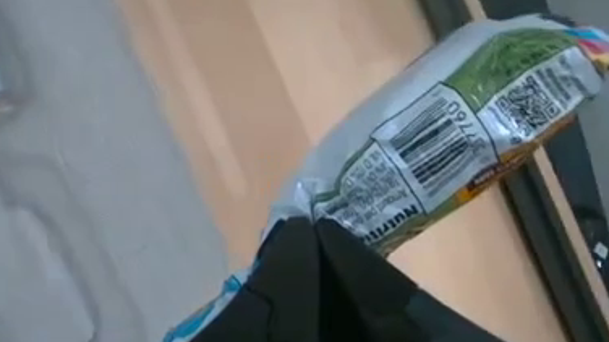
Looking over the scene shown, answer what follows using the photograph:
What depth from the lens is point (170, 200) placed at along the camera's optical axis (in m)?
0.323

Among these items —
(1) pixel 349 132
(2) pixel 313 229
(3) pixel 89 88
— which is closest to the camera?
(2) pixel 313 229

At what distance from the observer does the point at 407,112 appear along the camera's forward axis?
11.3 centimetres

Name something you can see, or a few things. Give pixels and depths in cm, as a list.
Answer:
- green-and-white foil granola bar (449, 132): 10.9 cm

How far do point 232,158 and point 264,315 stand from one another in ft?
0.878

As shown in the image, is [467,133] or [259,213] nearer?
[467,133]

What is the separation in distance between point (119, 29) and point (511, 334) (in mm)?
301

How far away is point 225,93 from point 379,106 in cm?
22.0

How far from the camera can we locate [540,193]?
0.320 m

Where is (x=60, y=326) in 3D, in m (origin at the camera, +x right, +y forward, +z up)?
(-0.155, 0.318, -0.099)

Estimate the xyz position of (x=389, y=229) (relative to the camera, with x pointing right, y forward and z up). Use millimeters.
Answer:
(17, 109, -12)

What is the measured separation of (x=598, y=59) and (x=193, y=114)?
24.7 centimetres

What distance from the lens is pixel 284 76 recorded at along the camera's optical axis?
12.91 inches

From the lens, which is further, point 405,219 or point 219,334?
point 405,219

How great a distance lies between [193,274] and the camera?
327mm

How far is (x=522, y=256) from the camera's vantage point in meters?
0.322

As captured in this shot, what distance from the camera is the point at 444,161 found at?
0.357 feet

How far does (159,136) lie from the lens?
0.321m
